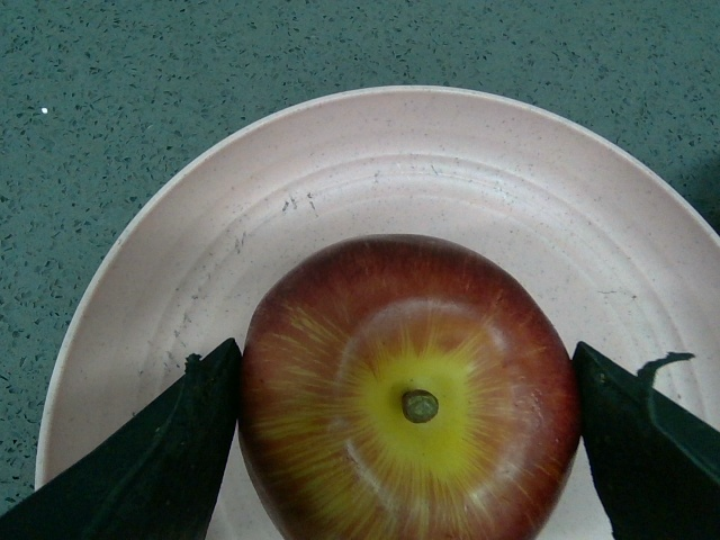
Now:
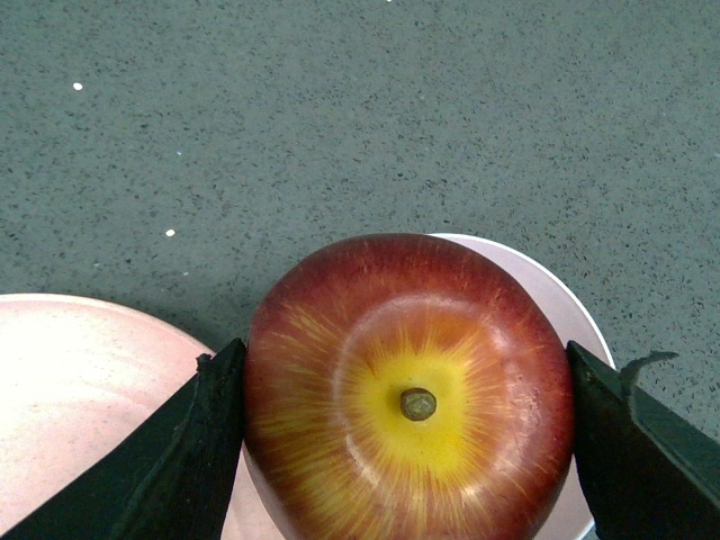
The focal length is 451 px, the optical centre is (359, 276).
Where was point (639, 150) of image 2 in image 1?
out of view
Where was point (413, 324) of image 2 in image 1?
moved
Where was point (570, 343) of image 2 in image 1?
on the gripper
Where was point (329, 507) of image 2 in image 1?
moved
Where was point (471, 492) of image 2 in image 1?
moved
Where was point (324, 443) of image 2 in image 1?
moved
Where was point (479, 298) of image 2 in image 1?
moved
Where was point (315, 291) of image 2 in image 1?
moved
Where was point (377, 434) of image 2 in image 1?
moved
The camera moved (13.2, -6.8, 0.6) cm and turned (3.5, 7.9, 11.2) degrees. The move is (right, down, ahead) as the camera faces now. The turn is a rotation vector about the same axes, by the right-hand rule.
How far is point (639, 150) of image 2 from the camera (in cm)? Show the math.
In image 1: out of view, so can't triangulate
Depth by eye ≈ 27.8 cm
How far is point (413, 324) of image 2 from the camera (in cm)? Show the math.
In image 1: it moved, so can't triangulate
Depth by eye ≈ 8.5 cm
